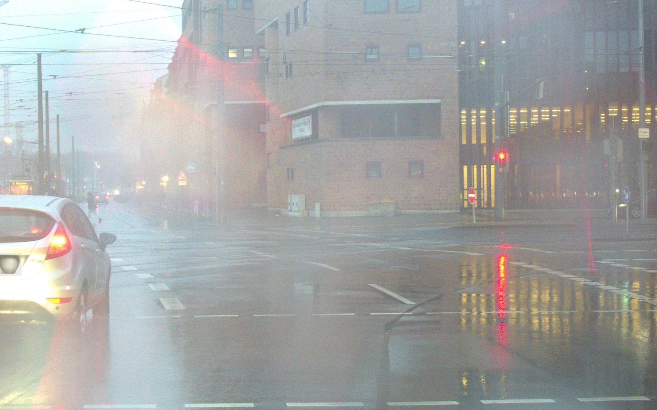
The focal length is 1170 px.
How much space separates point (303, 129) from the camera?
75704 mm

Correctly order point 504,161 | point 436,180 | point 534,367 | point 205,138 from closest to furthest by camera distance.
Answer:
point 534,367, point 504,161, point 436,180, point 205,138

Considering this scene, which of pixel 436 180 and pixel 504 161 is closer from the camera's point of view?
pixel 504 161

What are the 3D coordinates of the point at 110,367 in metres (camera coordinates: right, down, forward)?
(-1.99, 1.52, 10.79)

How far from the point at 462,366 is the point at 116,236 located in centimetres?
347

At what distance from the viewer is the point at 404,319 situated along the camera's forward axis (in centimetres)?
1395

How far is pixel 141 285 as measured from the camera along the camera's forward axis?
1101 cm

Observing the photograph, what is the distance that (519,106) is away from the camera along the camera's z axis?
5802 cm

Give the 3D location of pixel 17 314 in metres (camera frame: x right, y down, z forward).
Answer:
(-2.82, 1.04, 10.70)

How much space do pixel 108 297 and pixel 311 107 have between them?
61.5m

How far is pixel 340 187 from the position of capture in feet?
219

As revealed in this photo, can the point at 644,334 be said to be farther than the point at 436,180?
No

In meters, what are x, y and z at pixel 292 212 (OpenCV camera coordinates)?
(-2.23, 0.73, 77.95)

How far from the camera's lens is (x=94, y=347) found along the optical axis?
35.5ft

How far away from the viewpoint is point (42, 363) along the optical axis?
1044 centimetres

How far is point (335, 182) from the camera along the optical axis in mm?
66805

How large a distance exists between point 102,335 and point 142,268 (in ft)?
2.36

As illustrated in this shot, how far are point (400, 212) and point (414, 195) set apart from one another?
1887 mm

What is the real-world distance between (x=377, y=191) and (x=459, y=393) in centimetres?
5798

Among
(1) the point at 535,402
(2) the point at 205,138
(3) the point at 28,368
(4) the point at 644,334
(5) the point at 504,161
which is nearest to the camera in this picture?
(1) the point at 535,402

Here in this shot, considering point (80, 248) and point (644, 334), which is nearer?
point (80, 248)

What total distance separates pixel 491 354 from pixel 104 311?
3.59 meters

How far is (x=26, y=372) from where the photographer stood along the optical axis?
10.7 m
